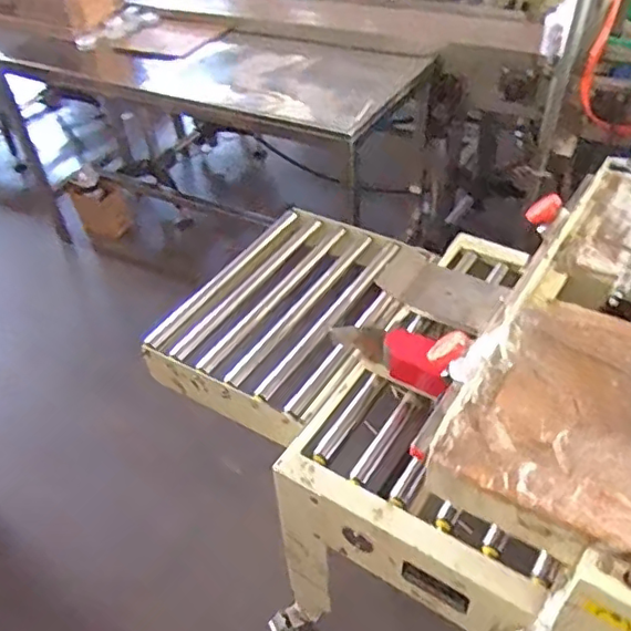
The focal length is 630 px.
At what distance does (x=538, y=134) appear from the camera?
159.2 cm

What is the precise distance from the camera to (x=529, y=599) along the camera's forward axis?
34.00 inches

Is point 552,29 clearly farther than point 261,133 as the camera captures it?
No

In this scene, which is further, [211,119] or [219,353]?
[211,119]

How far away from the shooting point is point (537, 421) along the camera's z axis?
0.773m

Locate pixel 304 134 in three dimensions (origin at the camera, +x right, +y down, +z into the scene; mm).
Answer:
(-44, -737, 2564)

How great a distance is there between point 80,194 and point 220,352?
1397 mm

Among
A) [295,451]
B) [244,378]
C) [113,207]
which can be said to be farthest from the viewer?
[113,207]

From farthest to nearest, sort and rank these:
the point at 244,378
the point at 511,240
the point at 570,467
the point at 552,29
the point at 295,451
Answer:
1. the point at 511,240
2. the point at 552,29
3. the point at 244,378
4. the point at 295,451
5. the point at 570,467

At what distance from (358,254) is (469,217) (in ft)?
3.243

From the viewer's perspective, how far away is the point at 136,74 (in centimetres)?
209.7

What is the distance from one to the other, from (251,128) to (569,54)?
138.3 centimetres

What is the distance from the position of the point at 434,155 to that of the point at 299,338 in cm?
92.9

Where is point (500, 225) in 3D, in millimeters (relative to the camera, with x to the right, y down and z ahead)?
(630, -307, 2170)

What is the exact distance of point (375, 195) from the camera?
6.309ft

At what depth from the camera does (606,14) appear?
1.382 m

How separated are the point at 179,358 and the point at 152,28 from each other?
131.8 centimetres

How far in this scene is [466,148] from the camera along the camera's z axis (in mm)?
2201

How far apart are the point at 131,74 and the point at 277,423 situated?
59.25 inches

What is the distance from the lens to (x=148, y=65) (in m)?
2.076

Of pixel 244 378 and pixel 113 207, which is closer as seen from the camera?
pixel 244 378

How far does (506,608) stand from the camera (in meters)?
0.906

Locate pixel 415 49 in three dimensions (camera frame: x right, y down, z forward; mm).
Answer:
(335, -895, 2134)
